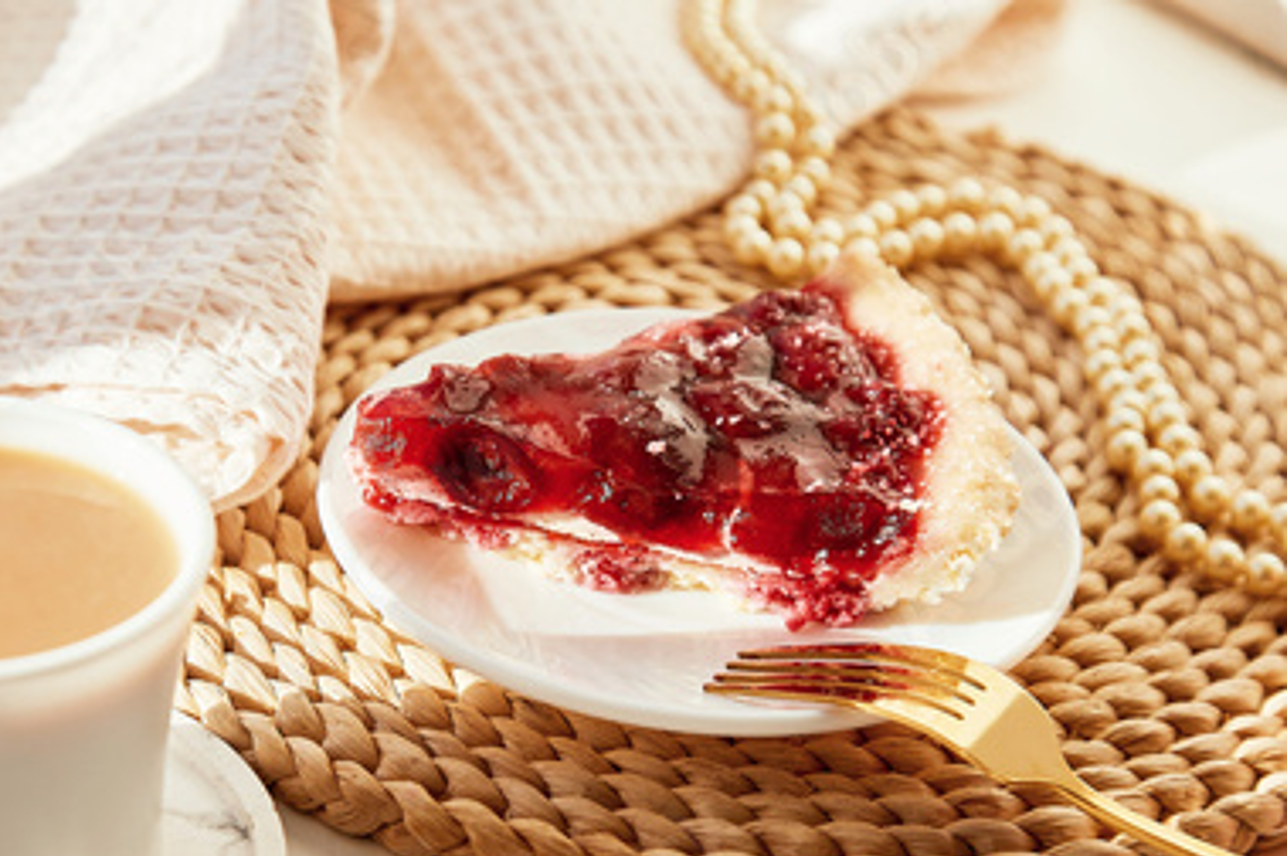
Query: How much distance lies between the slice of cherry pie near x=718, y=453 and the white ceramic plate near x=667, y=623, point to point? Tell me briefly.
Result: They're about 41 mm apart.
Query: In the actual world, the surface at x=286, y=388 is how far from the surface at x=280, y=310? Tell me briefly.
Result: About 22 mm apart.
Query: Between the surface at x=273, y=698 and the surface at x=684, y=69, how far is it? Tell me briefly.
Result: Looks like 245 mm.
Query: Depth reading at the white ceramic plate? Tell me briefly.
Result: Around 577 mm.
Query: Work out how far the surface at x=273, y=698 is from the camera's viewpoint. Tell me briefly.
Result: Close to 570 mm.
